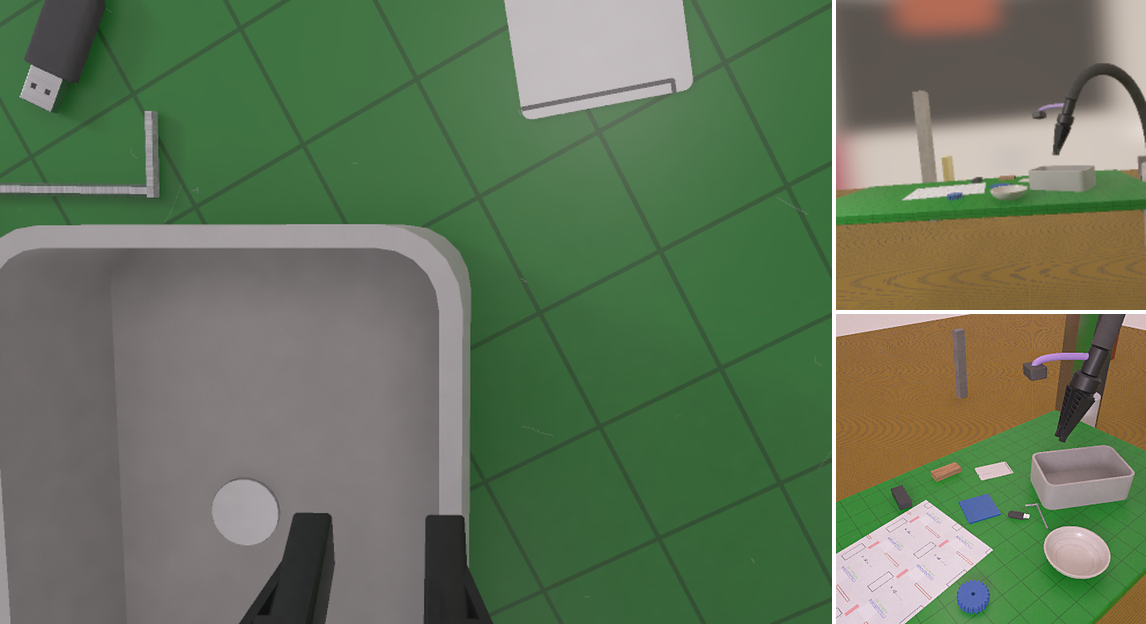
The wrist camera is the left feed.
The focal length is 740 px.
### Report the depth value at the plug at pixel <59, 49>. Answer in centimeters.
24.5 cm

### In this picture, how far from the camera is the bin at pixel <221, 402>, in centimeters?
25.9 cm

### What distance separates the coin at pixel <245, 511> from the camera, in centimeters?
26.1 cm

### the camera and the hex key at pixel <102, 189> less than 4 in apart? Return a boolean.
false

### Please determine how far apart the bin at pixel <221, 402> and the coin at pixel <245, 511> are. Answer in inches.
1.5 in

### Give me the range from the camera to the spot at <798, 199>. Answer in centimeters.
23.5 cm

